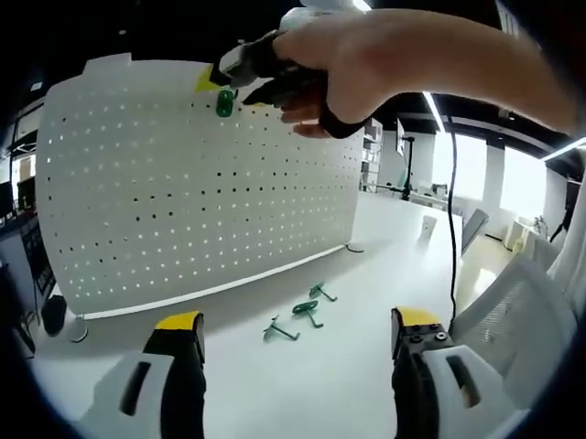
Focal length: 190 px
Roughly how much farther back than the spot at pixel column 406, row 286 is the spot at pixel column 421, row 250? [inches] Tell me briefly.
About 8.1 inches further away.
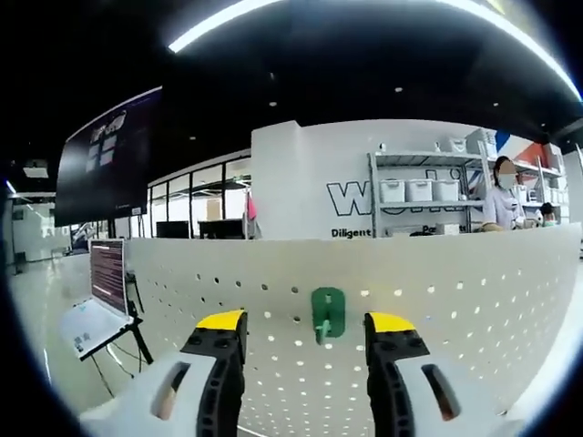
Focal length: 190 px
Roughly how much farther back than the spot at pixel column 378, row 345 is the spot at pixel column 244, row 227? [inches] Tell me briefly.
About 99.7 inches further away.
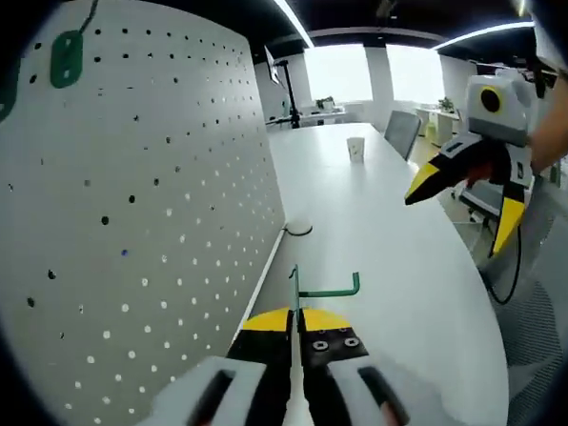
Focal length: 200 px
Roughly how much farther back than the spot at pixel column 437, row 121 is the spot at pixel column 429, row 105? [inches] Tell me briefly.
About 29.1 inches further away.
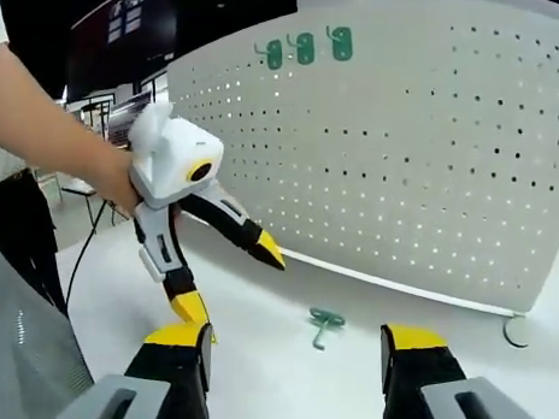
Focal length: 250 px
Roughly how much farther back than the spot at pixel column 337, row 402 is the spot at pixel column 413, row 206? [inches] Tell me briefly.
About 3.6 inches further away.
